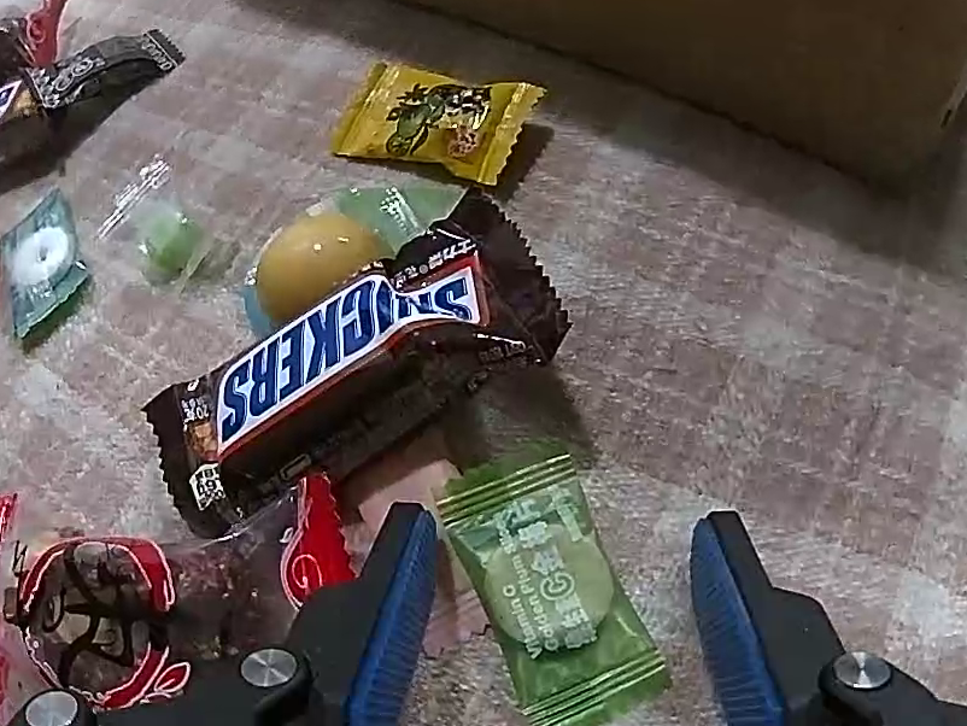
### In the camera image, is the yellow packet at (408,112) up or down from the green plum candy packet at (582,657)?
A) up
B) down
A

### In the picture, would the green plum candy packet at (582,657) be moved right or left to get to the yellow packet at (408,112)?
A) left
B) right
A

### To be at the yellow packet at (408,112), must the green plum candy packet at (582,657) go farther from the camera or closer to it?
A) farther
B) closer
A

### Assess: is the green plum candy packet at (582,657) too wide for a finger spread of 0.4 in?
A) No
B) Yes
B

